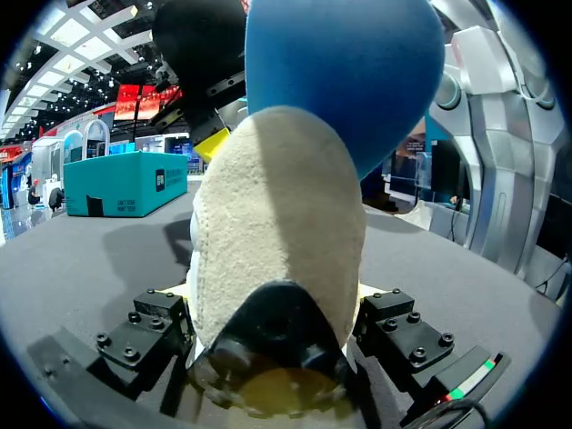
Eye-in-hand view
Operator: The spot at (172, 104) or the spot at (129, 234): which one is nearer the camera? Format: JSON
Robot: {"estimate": "spot at (172, 104)"}
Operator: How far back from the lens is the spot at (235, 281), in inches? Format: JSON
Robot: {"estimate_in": 1.6}
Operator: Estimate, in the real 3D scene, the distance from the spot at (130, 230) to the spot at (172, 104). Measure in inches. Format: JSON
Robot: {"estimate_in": 10.3}
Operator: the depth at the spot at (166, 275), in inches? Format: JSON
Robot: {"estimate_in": 6.3}
